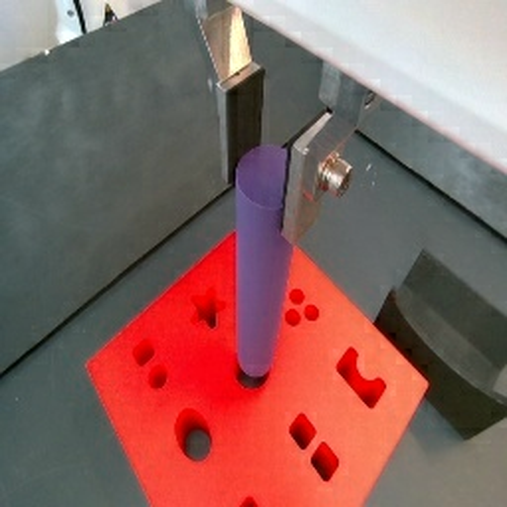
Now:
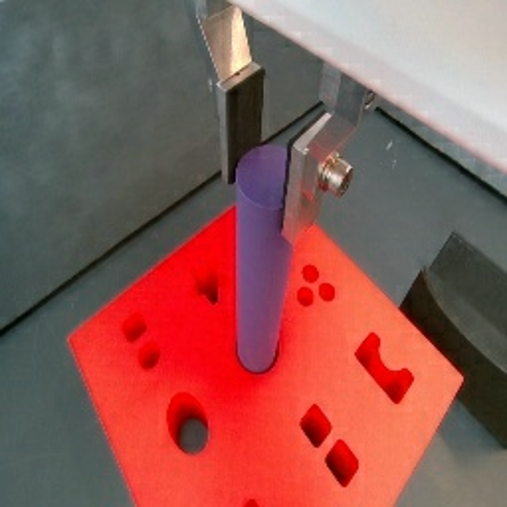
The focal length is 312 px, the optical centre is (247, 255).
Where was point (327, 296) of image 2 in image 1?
[312, 316]
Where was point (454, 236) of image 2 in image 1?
[423, 254]
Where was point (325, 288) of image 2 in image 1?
[310, 309]
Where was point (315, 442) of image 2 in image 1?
[302, 445]
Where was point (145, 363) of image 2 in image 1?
[154, 383]
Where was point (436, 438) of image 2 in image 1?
[408, 437]
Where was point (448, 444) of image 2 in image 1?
[418, 440]
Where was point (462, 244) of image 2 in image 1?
[430, 261]
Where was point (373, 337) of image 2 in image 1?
[351, 351]
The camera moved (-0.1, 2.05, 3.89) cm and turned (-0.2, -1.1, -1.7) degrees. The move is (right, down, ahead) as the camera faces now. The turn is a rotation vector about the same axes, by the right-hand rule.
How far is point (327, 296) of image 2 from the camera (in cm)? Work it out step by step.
In image 1: (312, 316)
Lens distortion: small, but non-square pixels can throw off triangulation
Estimated depth ≈ 28.9 cm
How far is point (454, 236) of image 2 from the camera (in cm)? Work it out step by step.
In image 1: (423, 254)
Lens distortion: small
With the camera's turn undone = (423, 254) rotated by (0.2, 1.1, 1.7) degrees = (431, 258)
Parallax in x = 431 - 454 = -23 px
Pixels from centre = 431 - 247 = 184 px
Depth = (focal length · move right - pixels from centre · move ahead) / parallax = (312 · (-0.1) - 184 · 3.89) / (-23) = (-31.2 - 715.76) / (-23) = -746.96 / (-23) = 32.5 cm
